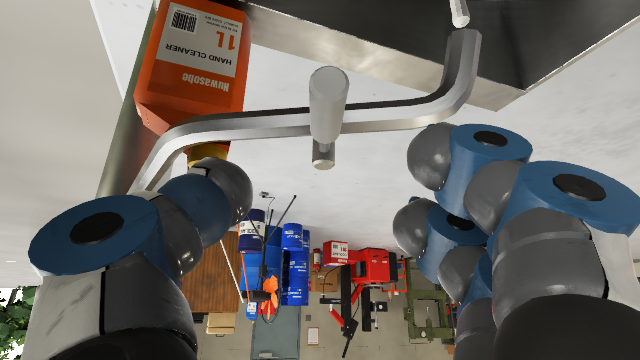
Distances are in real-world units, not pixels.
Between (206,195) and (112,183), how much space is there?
0.391 meters

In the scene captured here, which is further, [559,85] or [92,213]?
[559,85]

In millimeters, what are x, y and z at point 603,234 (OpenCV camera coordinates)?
(53, 10, 60)

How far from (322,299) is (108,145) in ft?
15.046

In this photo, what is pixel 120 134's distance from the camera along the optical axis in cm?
43.5

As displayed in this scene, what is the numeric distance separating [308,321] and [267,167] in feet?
15.747

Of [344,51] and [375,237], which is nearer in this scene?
[344,51]

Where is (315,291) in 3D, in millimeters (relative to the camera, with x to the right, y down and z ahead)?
(-91, 2262, 6493)

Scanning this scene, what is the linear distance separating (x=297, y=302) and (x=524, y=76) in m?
4.398

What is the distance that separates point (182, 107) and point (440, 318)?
8.461 meters

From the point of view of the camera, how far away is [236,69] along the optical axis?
1.043 ft

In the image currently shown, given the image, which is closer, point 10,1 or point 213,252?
point 10,1

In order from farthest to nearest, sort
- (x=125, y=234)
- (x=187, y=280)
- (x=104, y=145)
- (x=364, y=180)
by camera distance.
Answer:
(x=187, y=280)
(x=364, y=180)
(x=104, y=145)
(x=125, y=234)

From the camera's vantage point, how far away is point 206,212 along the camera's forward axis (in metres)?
0.091

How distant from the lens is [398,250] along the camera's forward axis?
6.386 m

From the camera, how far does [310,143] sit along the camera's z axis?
7.594ft

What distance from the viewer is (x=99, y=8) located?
1.291 m

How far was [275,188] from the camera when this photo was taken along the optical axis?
3197 millimetres

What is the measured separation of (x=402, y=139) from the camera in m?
2.238

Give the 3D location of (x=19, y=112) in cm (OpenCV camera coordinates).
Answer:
(-188.2, -42.3, 200.4)

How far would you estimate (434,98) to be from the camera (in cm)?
21.7

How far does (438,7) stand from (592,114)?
205.4cm

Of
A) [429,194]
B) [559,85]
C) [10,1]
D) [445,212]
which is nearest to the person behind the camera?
[445,212]
